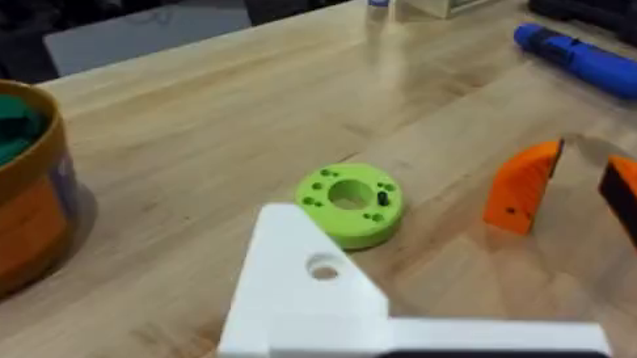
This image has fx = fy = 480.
the wedge at (522,185) depth estimate (cm) = 38
the wedge at (522,185) grip opening (cm) = 4
